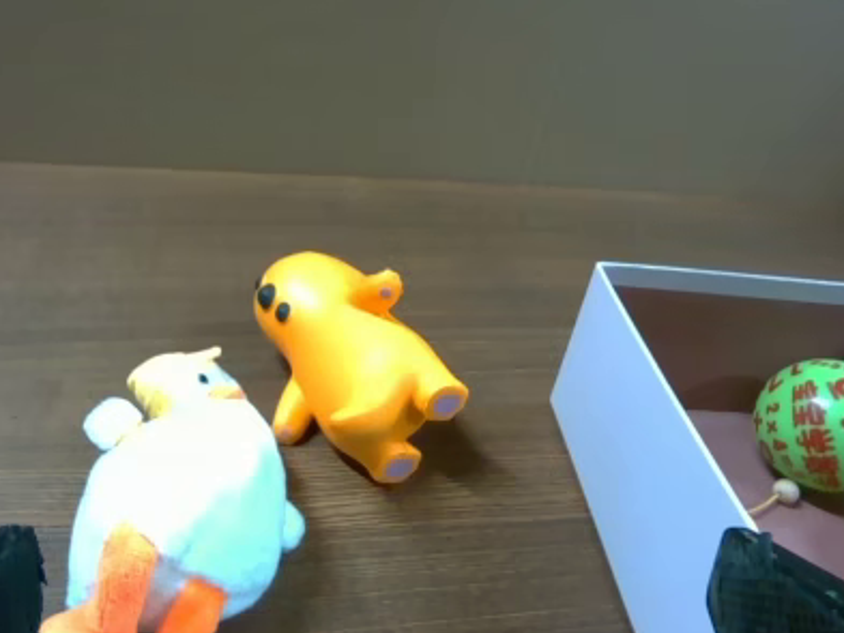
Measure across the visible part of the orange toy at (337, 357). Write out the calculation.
Real size: about 13.0 cm
Endpoints: (279, 260), (409, 475)
Size in pixels = sqrt((409 - 279)^2 + (475 - 260)^2) = 251 px
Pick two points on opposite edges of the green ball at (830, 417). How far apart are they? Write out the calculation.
Real size: about 6.3 cm
Endpoints: (830, 359), (830, 490)
Size in pixels = 490 - 359 = 131 px
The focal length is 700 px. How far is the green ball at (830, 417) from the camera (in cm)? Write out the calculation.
Depth = focal length * real size / size in pixels = 700 * 6.3 / 131 = 33.7 cm
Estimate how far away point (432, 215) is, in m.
0.576
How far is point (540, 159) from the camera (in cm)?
64.3
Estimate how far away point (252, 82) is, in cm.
56.3
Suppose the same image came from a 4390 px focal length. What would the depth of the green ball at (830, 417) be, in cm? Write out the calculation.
Depth = focal length * real size / size in pixels = 4390 * 6.3 / 131 = 211.1 cm
